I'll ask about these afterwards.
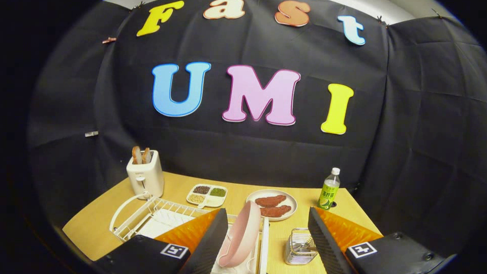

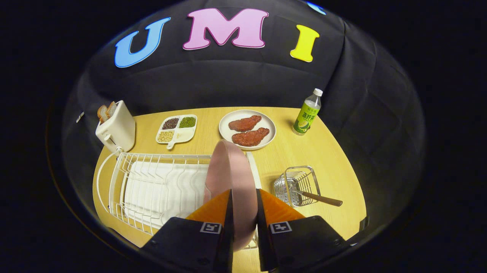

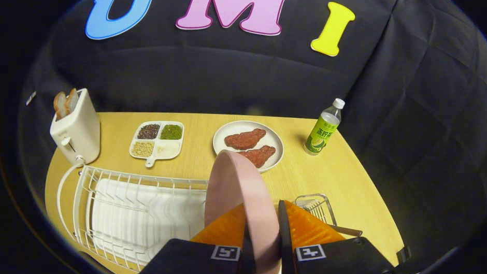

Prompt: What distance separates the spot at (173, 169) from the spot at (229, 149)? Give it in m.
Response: 0.164 m.

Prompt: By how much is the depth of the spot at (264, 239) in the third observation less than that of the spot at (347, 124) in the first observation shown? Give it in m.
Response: 0.674 m.

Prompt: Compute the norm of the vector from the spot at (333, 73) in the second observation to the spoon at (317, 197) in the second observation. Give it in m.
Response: 0.873 m.

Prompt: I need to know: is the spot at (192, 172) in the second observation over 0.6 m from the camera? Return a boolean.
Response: False

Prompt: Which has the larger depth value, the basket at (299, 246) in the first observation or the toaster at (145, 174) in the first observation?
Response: The toaster.

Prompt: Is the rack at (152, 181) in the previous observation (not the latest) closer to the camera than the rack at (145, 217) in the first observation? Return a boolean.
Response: True

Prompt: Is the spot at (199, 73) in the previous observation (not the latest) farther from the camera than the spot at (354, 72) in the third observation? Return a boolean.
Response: False

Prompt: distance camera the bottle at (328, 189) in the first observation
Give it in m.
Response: 0.495 m.

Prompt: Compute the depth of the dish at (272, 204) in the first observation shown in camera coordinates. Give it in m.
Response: 0.568 m.

